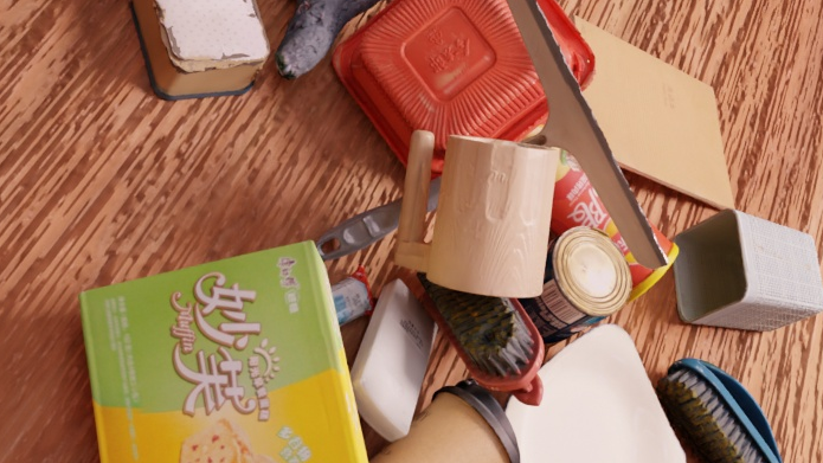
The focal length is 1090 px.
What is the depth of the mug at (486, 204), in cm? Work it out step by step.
Endpoints: (489, 138), (468, 293)
True size: about 11.3 cm
Size in the image = sqrt((489 - 468)^2 + (293 - 138)^2) = 156 px
Depth = focal length * true size / size in the image = 1090 * 11.3 / 156 = 79.0 cm
